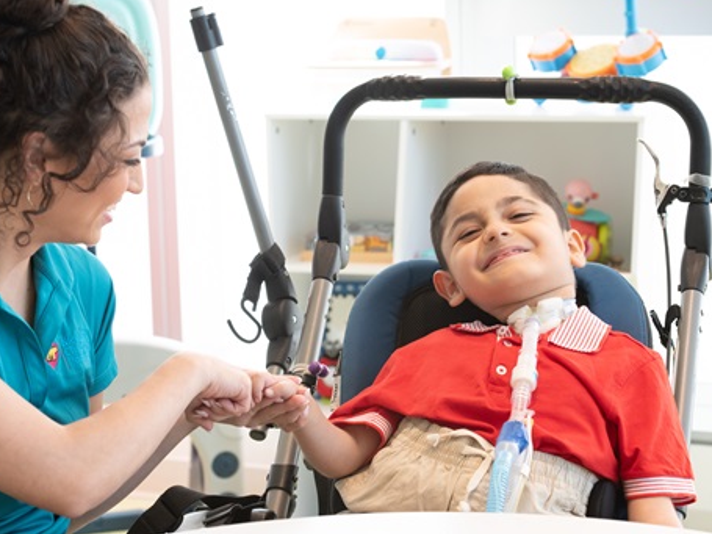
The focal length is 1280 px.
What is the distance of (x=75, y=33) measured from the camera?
132 cm

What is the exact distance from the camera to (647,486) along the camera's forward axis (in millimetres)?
1531

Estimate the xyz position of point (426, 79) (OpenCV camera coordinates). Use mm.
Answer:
(103, -276, 1876)

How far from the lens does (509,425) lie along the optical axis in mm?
1470

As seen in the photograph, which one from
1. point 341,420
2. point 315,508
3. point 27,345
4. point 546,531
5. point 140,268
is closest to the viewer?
point 546,531

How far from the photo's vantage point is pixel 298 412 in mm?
1527

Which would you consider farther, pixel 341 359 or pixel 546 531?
pixel 341 359

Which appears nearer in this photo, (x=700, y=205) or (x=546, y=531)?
(x=546, y=531)

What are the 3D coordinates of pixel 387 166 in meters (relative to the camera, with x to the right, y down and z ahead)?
(0.08, -0.25, 3.15)

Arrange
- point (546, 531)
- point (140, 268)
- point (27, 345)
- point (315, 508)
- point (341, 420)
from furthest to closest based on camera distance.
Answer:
1. point (140, 268)
2. point (315, 508)
3. point (341, 420)
4. point (27, 345)
5. point (546, 531)

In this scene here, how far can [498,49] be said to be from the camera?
332 centimetres

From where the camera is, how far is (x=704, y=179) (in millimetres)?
1776

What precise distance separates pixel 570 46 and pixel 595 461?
4.97 ft

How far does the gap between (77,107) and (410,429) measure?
630 mm

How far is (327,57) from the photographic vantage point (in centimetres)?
307

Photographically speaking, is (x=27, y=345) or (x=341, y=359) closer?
(x=27, y=345)

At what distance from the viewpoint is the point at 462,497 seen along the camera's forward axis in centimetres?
155

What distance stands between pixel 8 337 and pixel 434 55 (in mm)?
1763

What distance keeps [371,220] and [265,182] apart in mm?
344

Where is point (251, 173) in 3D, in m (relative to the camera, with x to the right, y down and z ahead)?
(-0.18, -0.16, 2.18)

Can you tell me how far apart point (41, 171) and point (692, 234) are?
919 mm

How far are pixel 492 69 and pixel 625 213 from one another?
58cm

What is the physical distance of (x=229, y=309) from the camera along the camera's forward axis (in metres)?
3.55
